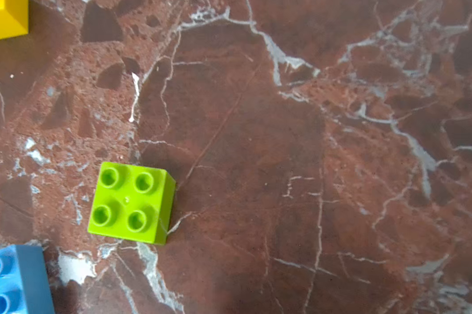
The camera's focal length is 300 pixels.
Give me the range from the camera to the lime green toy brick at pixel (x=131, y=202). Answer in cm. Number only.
13.6

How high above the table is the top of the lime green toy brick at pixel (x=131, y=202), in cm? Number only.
2.4

